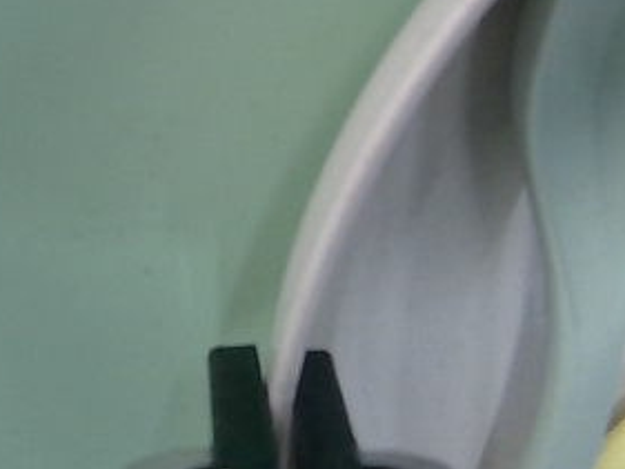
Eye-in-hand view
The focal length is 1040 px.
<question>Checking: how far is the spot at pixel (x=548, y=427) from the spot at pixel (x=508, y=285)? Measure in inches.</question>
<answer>1.2 in</answer>
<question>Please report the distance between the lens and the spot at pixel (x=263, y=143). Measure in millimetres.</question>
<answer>160 mm</answer>
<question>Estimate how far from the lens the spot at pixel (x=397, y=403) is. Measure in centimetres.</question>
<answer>18.1 cm</answer>
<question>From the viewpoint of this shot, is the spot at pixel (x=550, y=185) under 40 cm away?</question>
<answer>yes</answer>
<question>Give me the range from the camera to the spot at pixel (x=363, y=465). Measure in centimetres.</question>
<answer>12.2 cm</answer>
